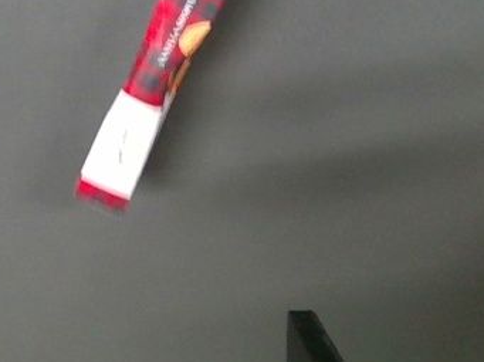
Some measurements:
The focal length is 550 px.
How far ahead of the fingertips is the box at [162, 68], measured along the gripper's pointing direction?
It's 0.224 m.
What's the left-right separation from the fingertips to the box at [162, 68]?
Best guess: 0.013 m right.
